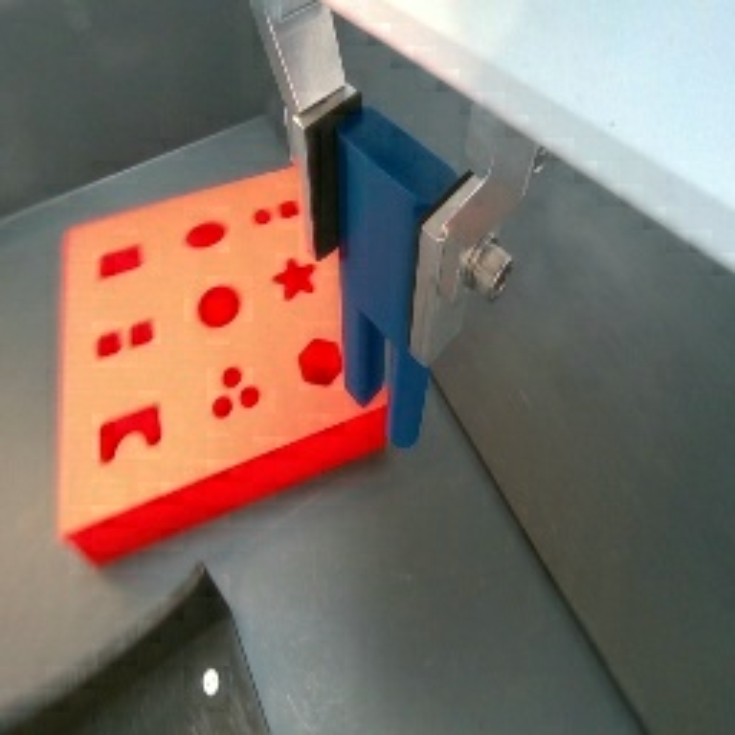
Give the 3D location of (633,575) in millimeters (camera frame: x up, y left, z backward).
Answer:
(-101, -177, -286)

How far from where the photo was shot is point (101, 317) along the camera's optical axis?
0.361m

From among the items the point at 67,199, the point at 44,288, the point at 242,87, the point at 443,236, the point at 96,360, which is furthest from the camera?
the point at 242,87

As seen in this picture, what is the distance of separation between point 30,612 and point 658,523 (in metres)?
0.421

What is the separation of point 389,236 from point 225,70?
49.6cm

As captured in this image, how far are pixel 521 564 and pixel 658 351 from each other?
14.5 centimetres

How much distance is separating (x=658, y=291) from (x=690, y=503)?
101 millimetres

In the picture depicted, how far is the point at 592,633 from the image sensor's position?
299mm

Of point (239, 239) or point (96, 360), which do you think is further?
point (239, 239)

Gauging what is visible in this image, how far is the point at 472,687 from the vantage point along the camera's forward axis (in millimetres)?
293

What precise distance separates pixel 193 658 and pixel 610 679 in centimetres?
27.6

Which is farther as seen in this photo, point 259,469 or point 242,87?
point 242,87

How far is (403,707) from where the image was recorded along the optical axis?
0.943 ft

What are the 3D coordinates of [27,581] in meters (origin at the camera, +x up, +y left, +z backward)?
(-0.115, 0.237, -0.317)

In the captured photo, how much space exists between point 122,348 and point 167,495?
106 mm

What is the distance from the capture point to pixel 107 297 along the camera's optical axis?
0.370 metres

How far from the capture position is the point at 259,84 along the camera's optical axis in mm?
557

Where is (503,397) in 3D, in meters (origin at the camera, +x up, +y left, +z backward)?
(-0.018, -0.113, -0.350)

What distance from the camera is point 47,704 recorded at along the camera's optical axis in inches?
9.28

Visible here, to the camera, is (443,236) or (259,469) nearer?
(443,236)

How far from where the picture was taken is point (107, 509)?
290 mm

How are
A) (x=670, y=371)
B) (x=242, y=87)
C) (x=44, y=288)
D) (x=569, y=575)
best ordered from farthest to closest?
(x=242, y=87) > (x=44, y=288) > (x=569, y=575) > (x=670, y=371)

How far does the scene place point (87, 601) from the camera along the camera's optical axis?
312 mm
